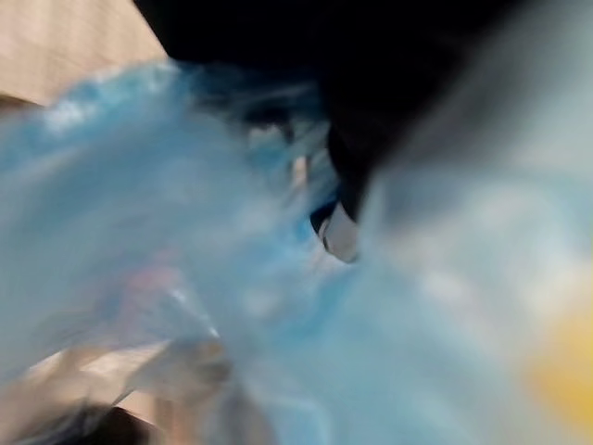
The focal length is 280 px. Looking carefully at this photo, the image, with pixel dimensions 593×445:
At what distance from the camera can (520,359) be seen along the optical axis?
0.086 m

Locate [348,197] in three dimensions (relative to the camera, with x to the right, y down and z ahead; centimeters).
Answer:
(1.4, -1.0, 9.0)

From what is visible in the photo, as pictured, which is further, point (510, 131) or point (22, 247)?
point (22, 247)

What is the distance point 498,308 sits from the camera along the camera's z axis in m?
0.088

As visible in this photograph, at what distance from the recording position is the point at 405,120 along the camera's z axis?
71 mm

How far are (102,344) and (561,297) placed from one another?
14.2cm

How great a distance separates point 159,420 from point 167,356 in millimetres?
16

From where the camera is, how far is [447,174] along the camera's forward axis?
0.251ft

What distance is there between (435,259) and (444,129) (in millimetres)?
39

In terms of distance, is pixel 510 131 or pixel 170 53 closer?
pixel 510 131

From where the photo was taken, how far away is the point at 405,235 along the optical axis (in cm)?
8.8

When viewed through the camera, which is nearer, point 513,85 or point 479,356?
point 513,85

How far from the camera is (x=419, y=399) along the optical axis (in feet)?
0.259

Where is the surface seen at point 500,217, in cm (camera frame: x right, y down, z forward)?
(5.7, -0.4, 8.2)

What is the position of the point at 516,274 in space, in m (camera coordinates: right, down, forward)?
(0.066, 0.014, 0.088)

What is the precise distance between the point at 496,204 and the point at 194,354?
97 mm

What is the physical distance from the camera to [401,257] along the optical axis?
89 millimetres

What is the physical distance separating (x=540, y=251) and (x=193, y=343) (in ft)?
0.362

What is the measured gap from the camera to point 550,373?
3.33 inches

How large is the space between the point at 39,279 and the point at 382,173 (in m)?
0.116

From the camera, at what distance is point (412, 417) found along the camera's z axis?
0.251 feet
